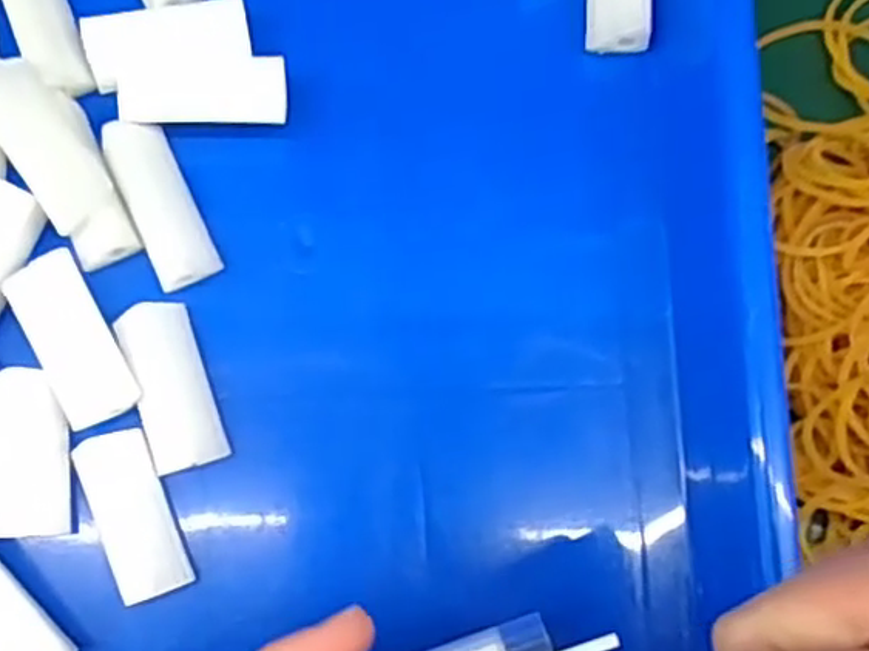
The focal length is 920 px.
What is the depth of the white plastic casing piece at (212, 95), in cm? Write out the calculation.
Edge pixels: (116, 91), (287, 91)
Real size: about 4.8 cm
Apparent size = 287 - 116 = 171 px
Distance = focal length * real size / apparent size = 920 * 4.8 / 171 = 25.8 cm
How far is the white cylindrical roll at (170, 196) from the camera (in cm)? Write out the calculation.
Edge pixels: (120, 120), (194, 284)
Real size: about 5.0 cm
Apparent size = sqrt((194 - 120)^2 + (284 - 120)^2) = 180 px
Distance = focal length * real size / apparent size = 920 * 5.0 / 180 = 25.6 cm
